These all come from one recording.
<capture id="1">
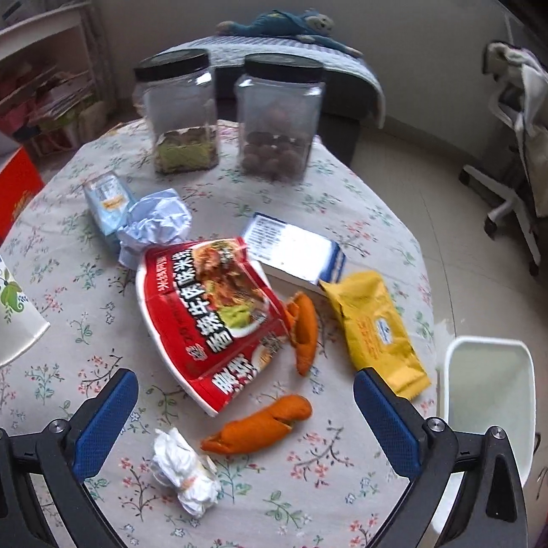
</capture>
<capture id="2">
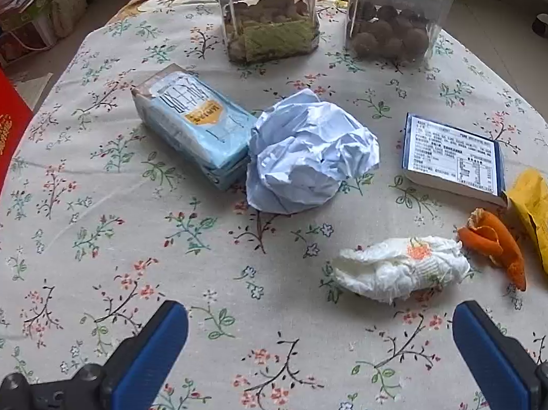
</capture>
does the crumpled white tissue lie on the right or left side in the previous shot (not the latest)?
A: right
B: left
B
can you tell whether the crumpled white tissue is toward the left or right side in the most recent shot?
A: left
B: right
B
